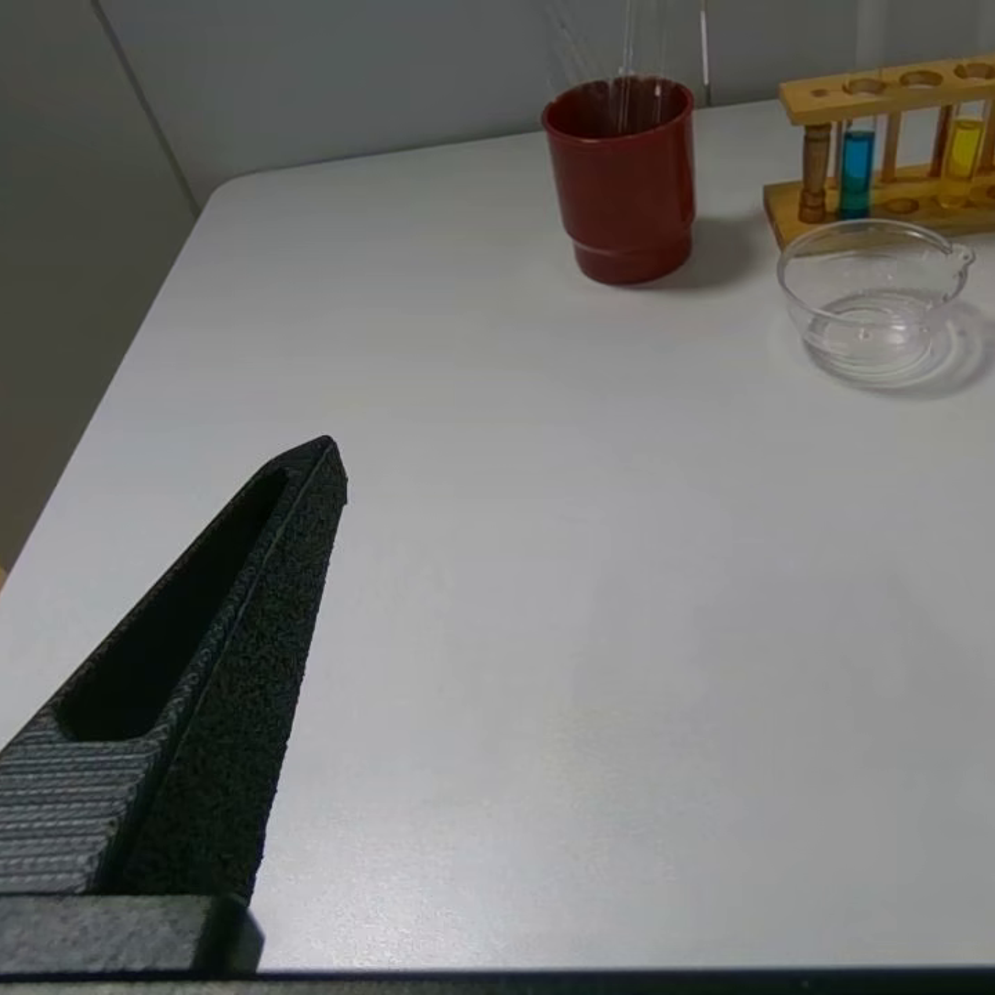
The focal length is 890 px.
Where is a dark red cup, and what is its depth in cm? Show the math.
Pixel: (622, 174)
Endpoints: (614, 81), (634, 282)
Size in pixels = sqrt((634 - 614)**2 + (282 - 81)**2) = 202 px
Real size ~ 11.1 cm
Depth = focal length * real size / size in pixels = 890 * 11.1 / 202 = 48.9 cm
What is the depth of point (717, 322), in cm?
46.8
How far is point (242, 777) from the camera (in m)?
0.088
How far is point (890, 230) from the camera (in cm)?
48.2
